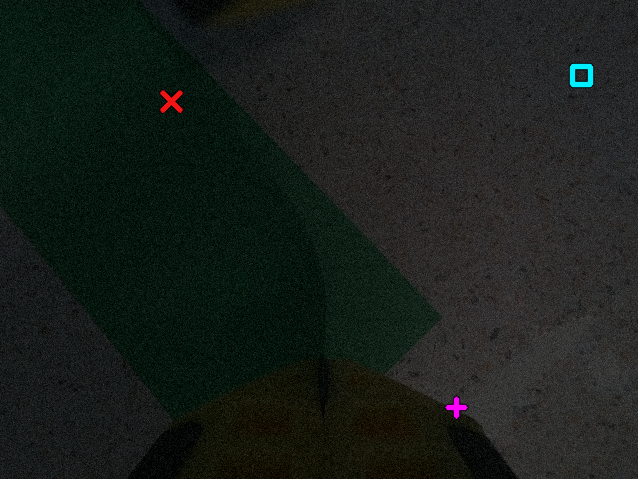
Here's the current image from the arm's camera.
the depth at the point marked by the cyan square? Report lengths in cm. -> 16.1cm
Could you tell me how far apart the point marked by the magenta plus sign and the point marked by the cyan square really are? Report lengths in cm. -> 14.5cm
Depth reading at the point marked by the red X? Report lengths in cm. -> 15.9cm
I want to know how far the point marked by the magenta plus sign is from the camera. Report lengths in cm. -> 14.2cm
